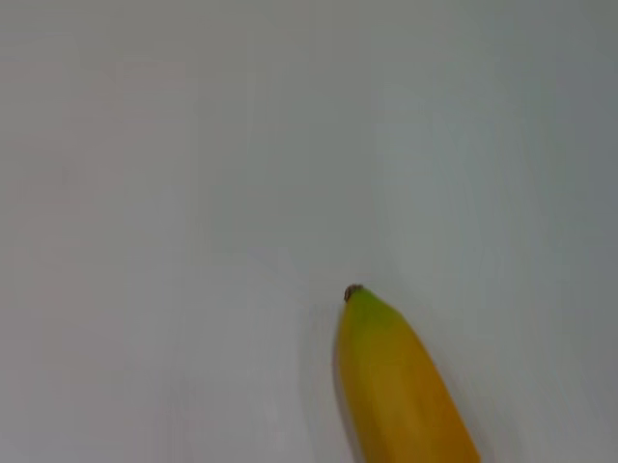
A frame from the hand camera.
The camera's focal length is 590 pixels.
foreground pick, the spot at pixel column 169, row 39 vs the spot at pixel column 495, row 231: spot at pixel column 495, row 231
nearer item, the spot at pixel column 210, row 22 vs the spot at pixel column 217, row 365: spot at pixel column 217, row 365
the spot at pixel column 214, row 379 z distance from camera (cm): 23.6
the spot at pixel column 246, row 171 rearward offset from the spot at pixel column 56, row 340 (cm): 4.5
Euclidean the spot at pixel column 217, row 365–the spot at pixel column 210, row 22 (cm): 20.1
